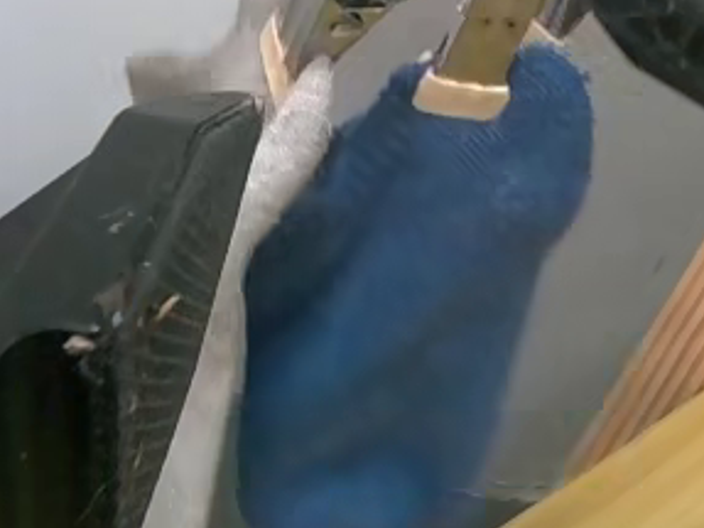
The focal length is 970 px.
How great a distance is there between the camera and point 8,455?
0.221 ft

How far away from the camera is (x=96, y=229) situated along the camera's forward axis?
0.074 m

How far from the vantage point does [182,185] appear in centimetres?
7.9

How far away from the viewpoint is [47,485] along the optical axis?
0.235ft

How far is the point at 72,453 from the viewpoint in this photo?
71 mm

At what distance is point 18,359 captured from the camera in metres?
0.066

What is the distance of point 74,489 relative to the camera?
73 mm

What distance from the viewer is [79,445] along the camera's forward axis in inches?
2.78
